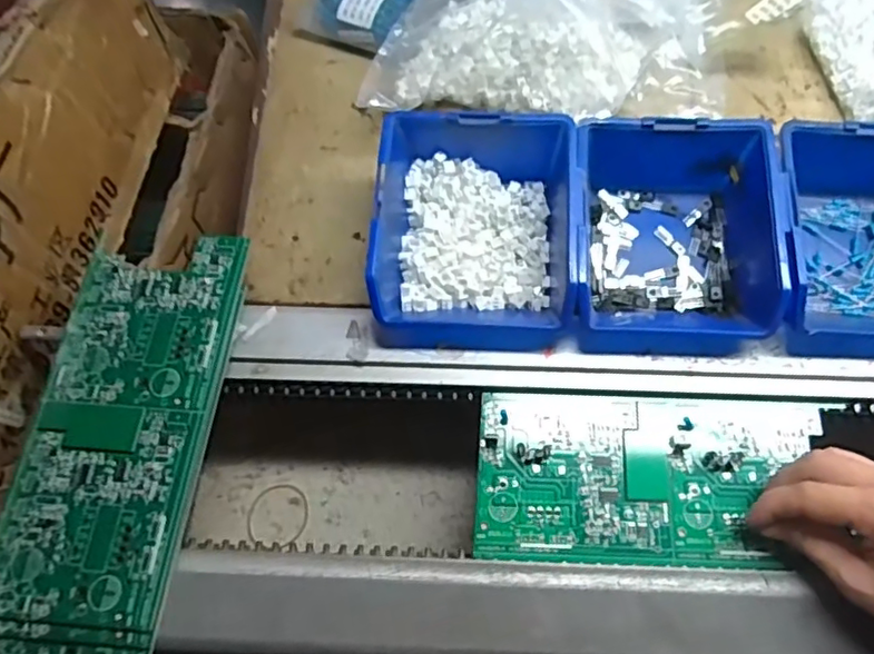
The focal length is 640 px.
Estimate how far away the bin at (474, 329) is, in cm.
39.3
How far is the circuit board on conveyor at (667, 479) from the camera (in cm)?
36.9
